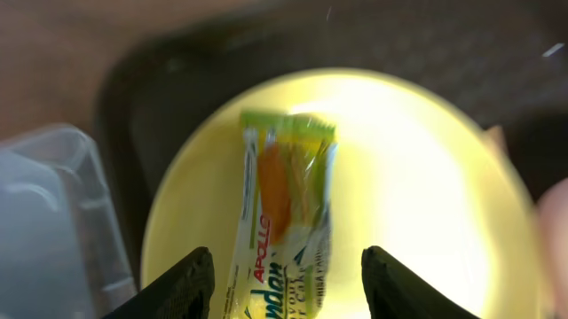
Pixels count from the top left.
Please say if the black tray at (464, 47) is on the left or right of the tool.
right
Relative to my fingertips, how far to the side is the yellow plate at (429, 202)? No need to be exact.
8 cm right
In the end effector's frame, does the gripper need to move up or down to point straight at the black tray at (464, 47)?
up
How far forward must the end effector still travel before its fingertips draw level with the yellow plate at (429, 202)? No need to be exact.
about 6 cm
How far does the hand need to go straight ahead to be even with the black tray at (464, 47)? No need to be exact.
about 13 cm
